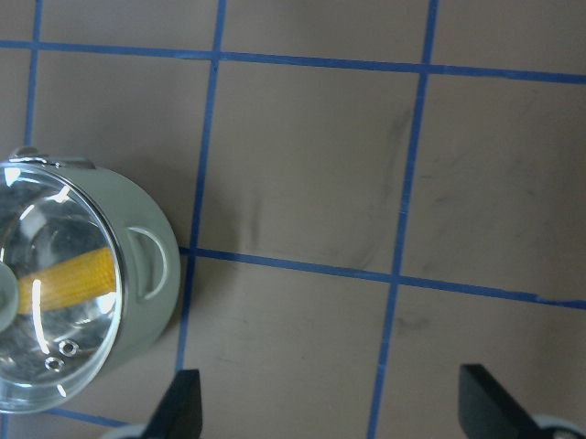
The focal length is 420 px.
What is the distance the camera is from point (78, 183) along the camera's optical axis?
389 mm

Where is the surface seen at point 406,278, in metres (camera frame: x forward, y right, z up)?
(0.473, 0.121, -0.069)

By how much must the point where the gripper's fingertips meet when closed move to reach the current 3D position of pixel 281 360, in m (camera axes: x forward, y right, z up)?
(0.339, -0.031, -0.110)

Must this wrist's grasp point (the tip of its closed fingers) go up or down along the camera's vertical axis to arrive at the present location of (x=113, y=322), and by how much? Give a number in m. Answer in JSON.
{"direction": "down", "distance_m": 0.033}

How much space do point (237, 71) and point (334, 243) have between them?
23.0 centimetres

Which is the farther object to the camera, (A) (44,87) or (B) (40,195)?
(A) (44,87)

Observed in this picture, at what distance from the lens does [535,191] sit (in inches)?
17.68

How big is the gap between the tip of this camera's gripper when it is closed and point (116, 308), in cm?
27.2

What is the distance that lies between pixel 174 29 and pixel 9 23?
8.93 inches

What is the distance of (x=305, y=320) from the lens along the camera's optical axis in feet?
1.617

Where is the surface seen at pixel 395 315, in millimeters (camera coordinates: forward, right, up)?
(477, 109, -112)

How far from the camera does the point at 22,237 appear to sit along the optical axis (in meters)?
0.472

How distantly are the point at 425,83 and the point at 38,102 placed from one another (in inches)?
18.65

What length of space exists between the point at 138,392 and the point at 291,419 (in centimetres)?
19.5

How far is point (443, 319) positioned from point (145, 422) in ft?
1.268

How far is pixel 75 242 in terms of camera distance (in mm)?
495

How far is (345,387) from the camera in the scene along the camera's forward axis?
0.489 m

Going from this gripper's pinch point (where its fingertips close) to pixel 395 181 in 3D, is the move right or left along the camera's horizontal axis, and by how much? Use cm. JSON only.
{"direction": "right", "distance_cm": 9.6}

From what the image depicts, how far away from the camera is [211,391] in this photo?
1.688ft

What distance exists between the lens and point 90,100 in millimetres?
524

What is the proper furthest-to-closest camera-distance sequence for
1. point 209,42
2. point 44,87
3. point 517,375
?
point 44,87 → point 209,42 → point 517,375

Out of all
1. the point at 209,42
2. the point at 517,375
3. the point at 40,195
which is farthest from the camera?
the point at 209,42

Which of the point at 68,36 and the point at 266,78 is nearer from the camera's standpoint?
the point at 266,78

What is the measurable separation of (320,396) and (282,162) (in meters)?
0.277

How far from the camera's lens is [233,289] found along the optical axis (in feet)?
1.655

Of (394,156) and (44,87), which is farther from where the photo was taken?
(44,87)

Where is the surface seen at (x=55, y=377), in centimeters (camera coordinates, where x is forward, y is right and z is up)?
(43.8, -25.3, -16.7)
